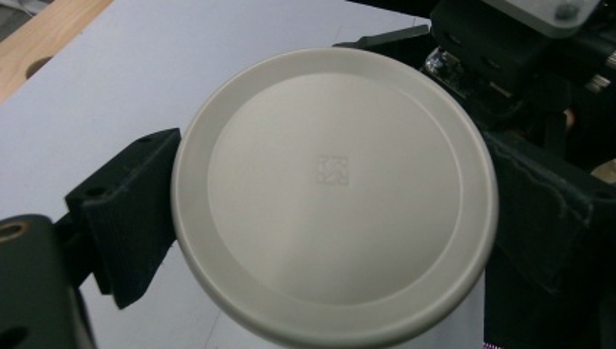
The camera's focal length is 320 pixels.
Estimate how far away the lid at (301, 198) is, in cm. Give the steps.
Physical size ~ 8.1 cm
Opposite edges: (172, 198), (497, 198)
Apparent size = 497 - 172 = 325 px
Distance = focal length * physical size / apparent size = 320 * 8.1 / 325 = 8.0 cm
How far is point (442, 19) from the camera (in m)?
0.13
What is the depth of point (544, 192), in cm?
7.0
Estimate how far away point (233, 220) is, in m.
0.08
